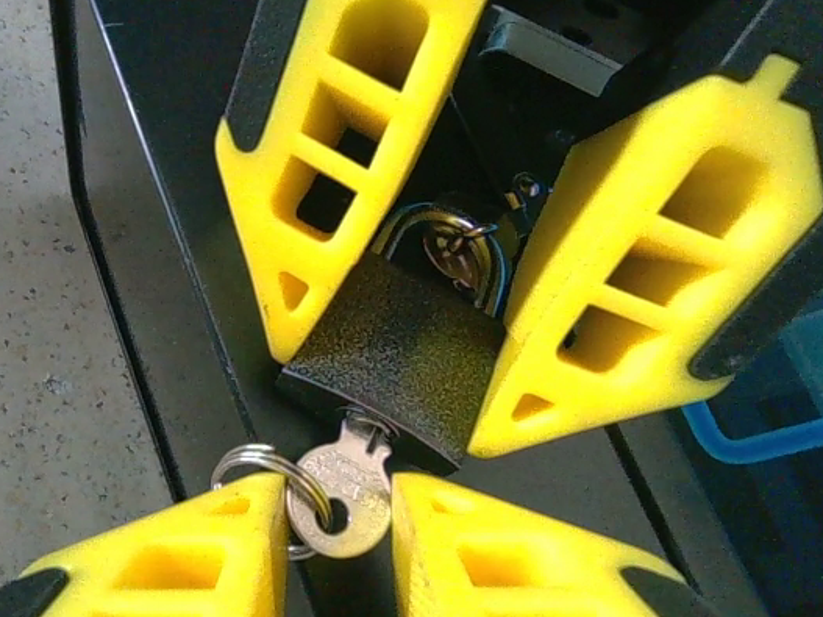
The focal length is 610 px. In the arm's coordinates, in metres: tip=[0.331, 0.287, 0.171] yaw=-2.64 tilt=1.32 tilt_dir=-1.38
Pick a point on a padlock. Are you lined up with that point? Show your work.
Padlock: at (400, 349)
Where the gripper would land if lowered vertically: (339, 503)
Gap right in the picture ≈ -0.003 m
Gap up in the picture ≈ 0.020 m
Picture right, in the arm's axes = (cos(yaw), sin(yaw)) = (cos(-2.64), sin(-2.64)) = (-0.877, -0.481)
Picture up, in the arm's axes = (-sin(yaw), cos(yaw)) = (0.481, -0.877)
Move = gap right * picture right + gap up * picture up = -0.003 * (-0.877, -0.481) + 0.020 * (0.481, -0.877) = (0.012, -0.016) m
Target = tip + move = (0.331, 0.287) + (0.012, -0.016) = (0.343, 0.271) m
Length of the move = sqrt(0.012^2 + (-0.016)^2) = 0.02000 m
Lined up (within 0.02 m)? 0.02000 >= 0.02, so no
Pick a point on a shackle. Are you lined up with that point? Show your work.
Shackle: at (453, 242)
Where the gripper would land if lowered vertically: (339, 503)
Gap right in the picture ≈ 0.004 m
Gap up in the picture ≈ 0.042 m
Picture right, in the arm's axes = (cos(yaw), sin(yaw)) = (cos(-2.64), sin(-2.64)) = (-0.877, -0.481)
Picture up, in the arm's axes = (-sin(yaw), cos(yaw)) = (0.481, -0.877)
Move = gap right * picture right + gap up * picture up = 0.004 * (-0.877, -0.481) + 0.042 * (0.481, -0.877) = (0.017, -0.039) m
Target = tip + move = (0.331, 0.287) + (0.017, -0.039) = (0.348, 0.248) m
Length of the move = sqrt(0.017^2 + (-0.039)^2) = 0.043 m
Lined up (within 0.02 m)? 0.043 >= 0.02, so no
